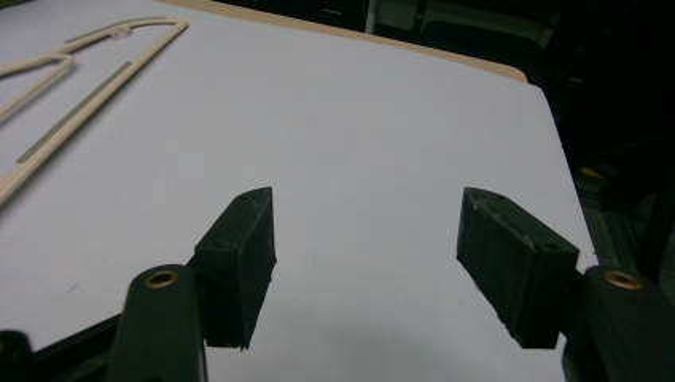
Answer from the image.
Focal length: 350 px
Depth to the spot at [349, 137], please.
About 290 mm.
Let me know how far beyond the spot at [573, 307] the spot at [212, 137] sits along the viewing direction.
About 206 mm.
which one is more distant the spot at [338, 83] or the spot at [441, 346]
The spot at [338, 83].
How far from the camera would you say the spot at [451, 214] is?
About 237 mm.
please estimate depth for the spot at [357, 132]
About 296 mm.
